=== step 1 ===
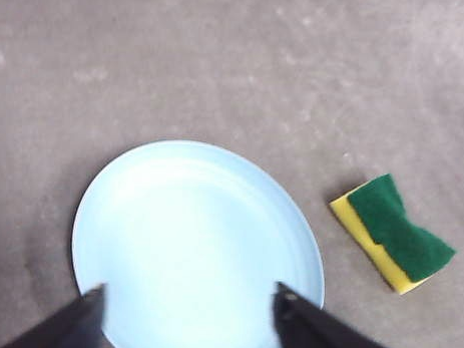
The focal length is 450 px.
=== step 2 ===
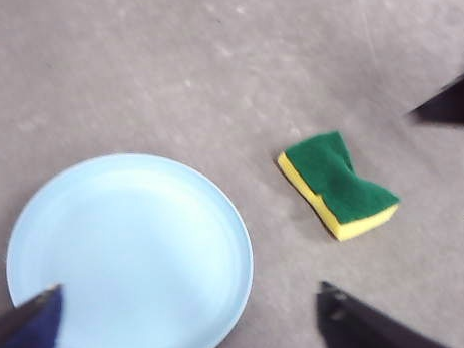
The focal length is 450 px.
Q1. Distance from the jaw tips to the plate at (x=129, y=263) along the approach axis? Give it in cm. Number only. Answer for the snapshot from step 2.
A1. 23.5

